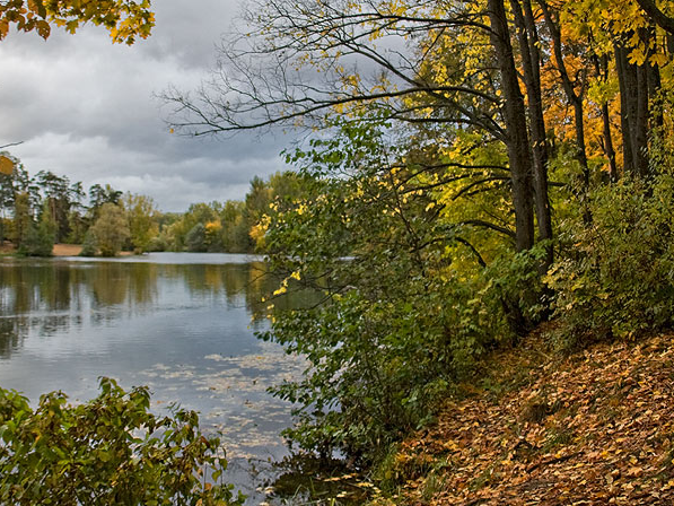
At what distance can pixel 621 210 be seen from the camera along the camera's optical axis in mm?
8100

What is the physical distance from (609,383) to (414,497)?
7.67 feet

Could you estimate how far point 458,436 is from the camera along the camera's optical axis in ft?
23.5

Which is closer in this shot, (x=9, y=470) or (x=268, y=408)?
(x=9, y=470)

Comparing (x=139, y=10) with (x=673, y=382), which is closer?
(x=139, y=10)

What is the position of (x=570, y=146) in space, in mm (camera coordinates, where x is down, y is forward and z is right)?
(-1920, 13101, 4183)

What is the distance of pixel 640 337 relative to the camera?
7974 millimetres

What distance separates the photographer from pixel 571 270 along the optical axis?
8.40m

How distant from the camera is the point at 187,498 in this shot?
469 centimetres

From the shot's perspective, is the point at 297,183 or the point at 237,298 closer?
the point at 297,183

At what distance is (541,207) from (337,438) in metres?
4.15

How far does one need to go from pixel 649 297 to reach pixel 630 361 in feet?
3.42

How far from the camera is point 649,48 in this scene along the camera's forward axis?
7.98m

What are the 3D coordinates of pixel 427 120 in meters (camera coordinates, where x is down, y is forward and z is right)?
(-1.79, 9.75, 1.21)

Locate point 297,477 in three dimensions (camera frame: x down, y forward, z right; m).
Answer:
(2.32, 7.53, -0.41)

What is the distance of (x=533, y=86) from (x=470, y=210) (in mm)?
2369

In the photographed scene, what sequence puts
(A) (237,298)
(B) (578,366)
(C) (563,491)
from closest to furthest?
(C) (563,491), (B) (578,366), (A) (237,298)

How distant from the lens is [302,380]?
38.0ft

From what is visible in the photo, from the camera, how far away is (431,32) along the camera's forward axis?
452 inches

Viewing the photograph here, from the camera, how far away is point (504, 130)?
10821 millimetres

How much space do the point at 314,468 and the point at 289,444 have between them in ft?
2.21

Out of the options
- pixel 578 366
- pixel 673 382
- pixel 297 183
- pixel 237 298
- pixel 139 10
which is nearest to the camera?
pixel 139 10

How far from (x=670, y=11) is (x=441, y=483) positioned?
477 centimetres
